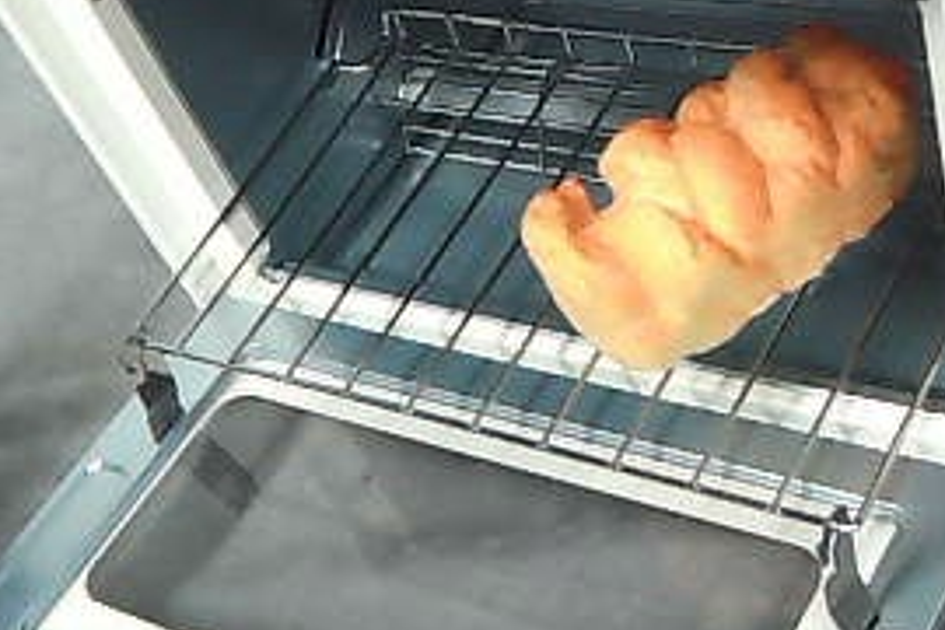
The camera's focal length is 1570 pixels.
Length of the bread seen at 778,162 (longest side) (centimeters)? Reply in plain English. The physical length of the bread seen at 778,162 comes to roughly 10.3 centimeters.
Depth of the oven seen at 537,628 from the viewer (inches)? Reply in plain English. The z-distance from the camera to the oven seen at 537,628 is 18.9 inches.
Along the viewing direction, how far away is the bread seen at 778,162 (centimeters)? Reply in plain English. The bread seen at 778,162 lies at roughly 38.7 centimeters from the camera.
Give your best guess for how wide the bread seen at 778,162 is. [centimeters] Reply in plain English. The width of the bread seen at 778,162 is 5.3 centimeters.
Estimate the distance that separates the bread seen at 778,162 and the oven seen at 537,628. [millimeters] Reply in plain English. A straight line from the bread seen at 778,162 to the oven seen at 537,628 would be 163 millimeters long.
